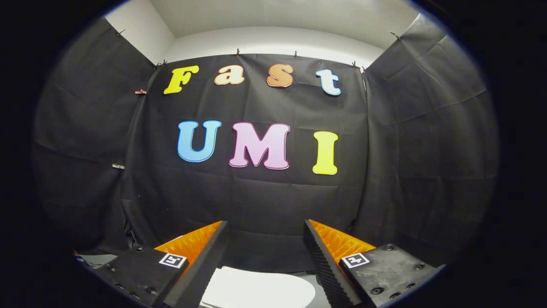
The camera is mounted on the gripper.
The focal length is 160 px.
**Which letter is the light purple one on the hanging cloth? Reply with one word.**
M

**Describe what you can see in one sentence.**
Your two gripper fingers, black with orange parts, reach in over a white surface, in front of black cloth hung with large colorful letters spelling "Fast UMI".

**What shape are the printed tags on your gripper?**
They are square.

**Which is farther from the spot the photo was taken from, the spot at pixel (325, 75) or the spot at pixel (152, 190)? Reply in plain English.**
Of the spot at pixel (325, 75) and the spot at pixel (152, 190), the more remote from the camera is the spot at pixel (325, 75).

**Compared to the spot at pixel (393, 158), how much farther from the lens is the spot at pixel (162, 99)? Reply in plain English.**
The camera's distance to the spot at pixel (162, 99) is greater than its distance to the spot at pixel (393, 158) by 251 mm.

